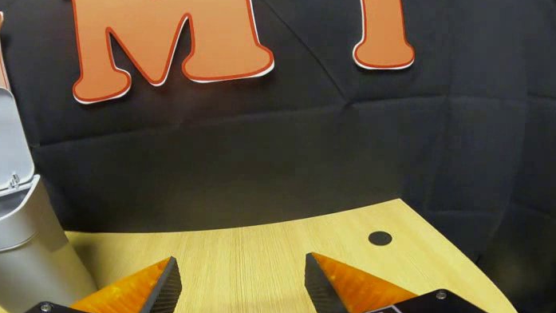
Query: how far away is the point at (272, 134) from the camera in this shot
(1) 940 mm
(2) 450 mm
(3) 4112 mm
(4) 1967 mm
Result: (2) 450 mm
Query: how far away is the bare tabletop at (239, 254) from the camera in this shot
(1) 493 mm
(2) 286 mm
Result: (1) 493 mm
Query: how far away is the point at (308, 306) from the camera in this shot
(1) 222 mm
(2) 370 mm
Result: (2) 370 mm
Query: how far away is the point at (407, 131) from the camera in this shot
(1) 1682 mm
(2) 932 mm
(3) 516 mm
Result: (3) 516 mm
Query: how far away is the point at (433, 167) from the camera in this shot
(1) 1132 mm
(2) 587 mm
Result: (2) 587 mm
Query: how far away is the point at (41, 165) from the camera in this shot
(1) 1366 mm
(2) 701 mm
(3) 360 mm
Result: (3) 360 mm
